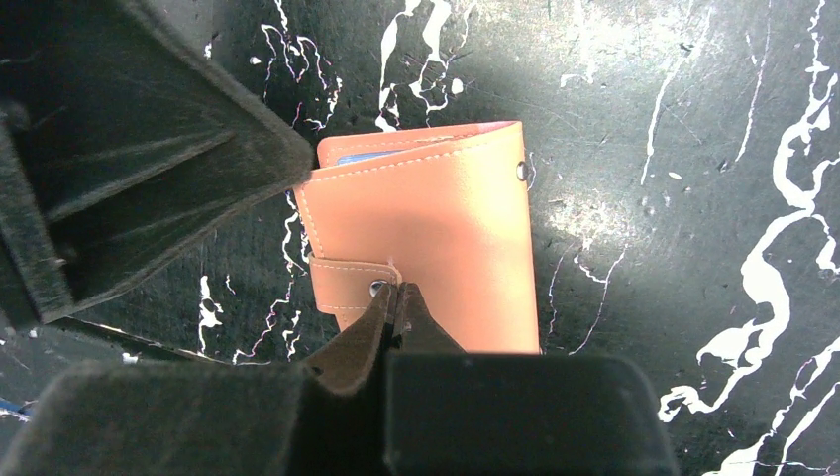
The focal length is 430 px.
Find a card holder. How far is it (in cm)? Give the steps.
Pixel: (412, 198)
Edges: (312, 253), (530, 236)
Span in the image = sqrt((530 - 312)**2 + (253 - 236)**2) = 219 px
Real span ~ 7.8 cm
Depth = focal length * real span / span in the image = 430 * 7.8 / 219 = 15.3 cm
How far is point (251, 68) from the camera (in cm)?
15.3
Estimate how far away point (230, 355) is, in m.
0.203
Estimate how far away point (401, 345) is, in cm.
8.9
